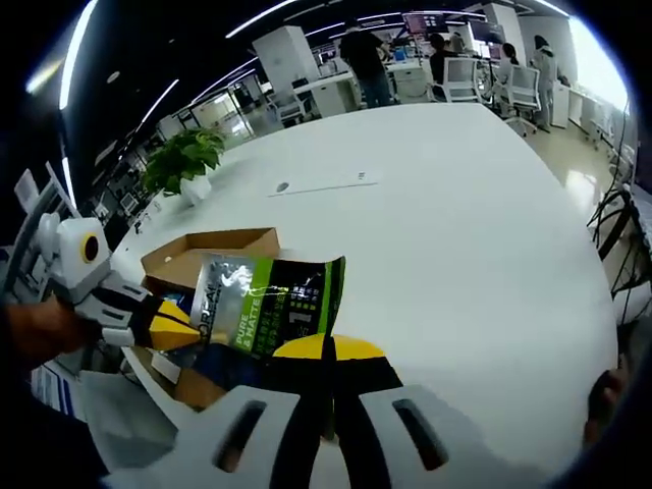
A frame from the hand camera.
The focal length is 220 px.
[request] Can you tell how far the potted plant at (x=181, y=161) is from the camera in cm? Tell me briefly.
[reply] The camera is separated from the potted plant at (x=181, y=161) by 59.5 cm.
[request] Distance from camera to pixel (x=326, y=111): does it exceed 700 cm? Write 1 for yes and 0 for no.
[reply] 0
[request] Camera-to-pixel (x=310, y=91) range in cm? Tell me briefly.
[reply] In this image, the depth of pixel (x=310, y=91) is roughly 271.5 cm.
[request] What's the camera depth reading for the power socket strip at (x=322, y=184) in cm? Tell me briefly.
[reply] The estimated depth of the power socket strip at (x=322, y=184) from the camera is 48.9 cm.
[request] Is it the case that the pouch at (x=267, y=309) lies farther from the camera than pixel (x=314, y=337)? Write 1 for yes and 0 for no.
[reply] 1
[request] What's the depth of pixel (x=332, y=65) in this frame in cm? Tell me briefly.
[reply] Relative to the camera, pixel (x=332, y=65) sits at a depth of 399.0 cm.
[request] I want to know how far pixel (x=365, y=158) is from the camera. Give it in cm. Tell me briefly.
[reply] Seen from the camera, pixel (x=365, y=158) lies at a depth of 51.4 cm.
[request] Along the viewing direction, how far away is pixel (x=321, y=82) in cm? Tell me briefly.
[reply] From the lens, pixel (x=321, y=82) is about 265.5 cm away.
